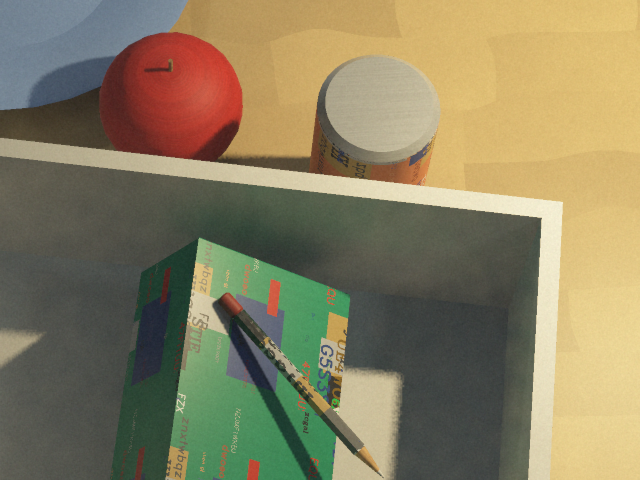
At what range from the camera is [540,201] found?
3.334 feet

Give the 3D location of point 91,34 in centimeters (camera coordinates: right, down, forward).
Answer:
(-13.8, -12.4, 117.4)

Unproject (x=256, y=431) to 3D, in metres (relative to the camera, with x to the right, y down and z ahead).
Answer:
(-0.032, 0.098, 0.994)

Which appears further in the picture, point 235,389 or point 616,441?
point 616,441

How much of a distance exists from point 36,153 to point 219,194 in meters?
0.10

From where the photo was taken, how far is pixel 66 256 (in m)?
1.11

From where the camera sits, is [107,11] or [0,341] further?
[107,11]

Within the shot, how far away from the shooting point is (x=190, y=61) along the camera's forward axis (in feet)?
3.58

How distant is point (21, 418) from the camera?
107.1 cm

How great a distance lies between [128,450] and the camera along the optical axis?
999mm

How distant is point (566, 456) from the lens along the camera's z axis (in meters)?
1.08

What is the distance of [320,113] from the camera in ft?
3.39

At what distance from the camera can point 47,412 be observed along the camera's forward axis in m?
1.07

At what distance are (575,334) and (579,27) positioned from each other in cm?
20.7

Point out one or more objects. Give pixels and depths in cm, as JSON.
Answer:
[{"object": "can", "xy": [375, 121], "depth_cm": 102.9}]

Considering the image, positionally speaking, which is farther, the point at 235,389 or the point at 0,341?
the point at 0,341

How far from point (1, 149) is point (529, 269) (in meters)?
0.29

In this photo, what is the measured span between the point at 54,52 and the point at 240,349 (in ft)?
0.86
